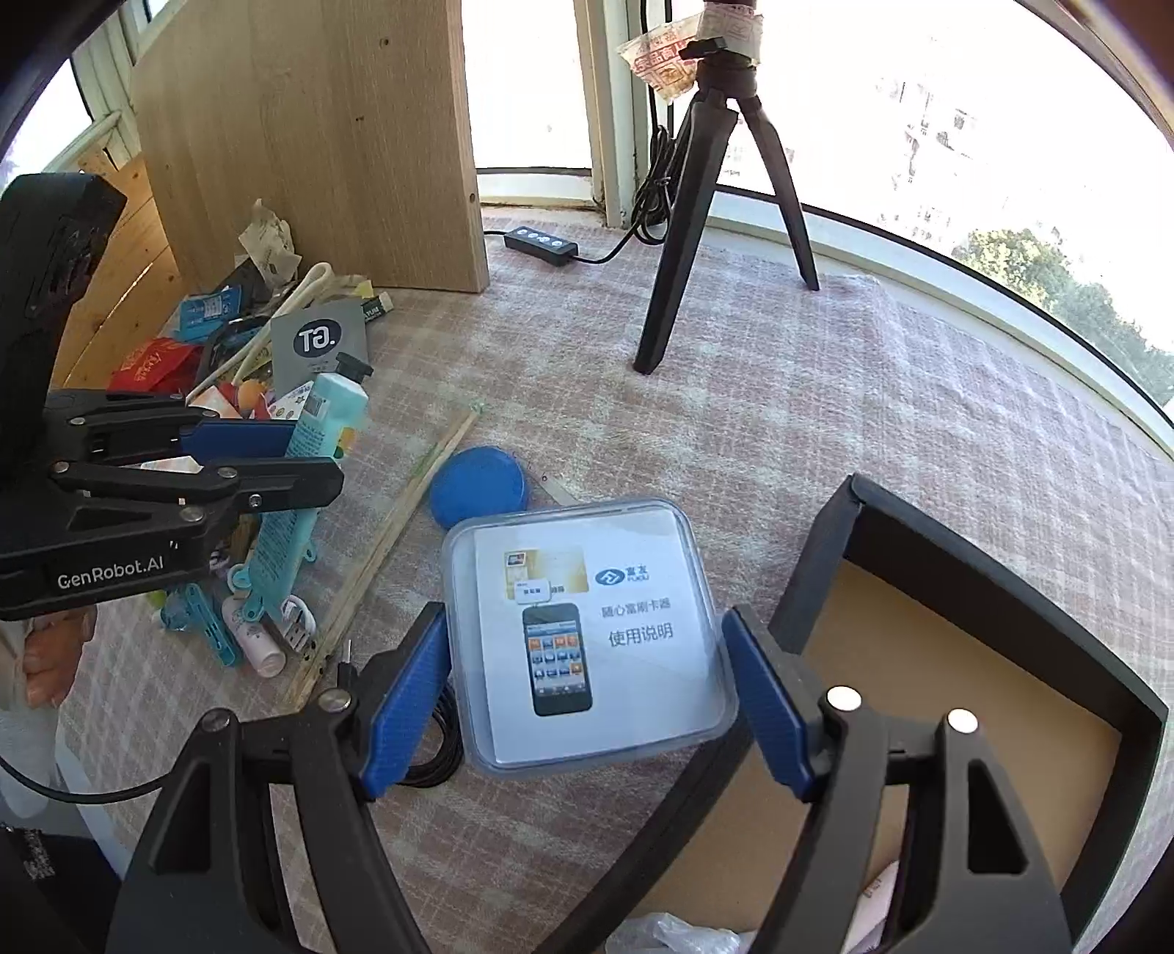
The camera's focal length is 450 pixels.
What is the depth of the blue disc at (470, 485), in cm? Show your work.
Actual size ≈ 4.9 cm
Edges: (430, 496), (523, 472)
Size in pixels = sqrt((523 - 430)^2 + (496 - 472)^2) = 96 px
Depth = focal length * actual size / size in pixels = 450 * 4.9 / 96 = 23.0 cm
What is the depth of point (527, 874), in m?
0.143
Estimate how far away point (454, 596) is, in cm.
10.9
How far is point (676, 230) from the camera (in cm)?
20.3
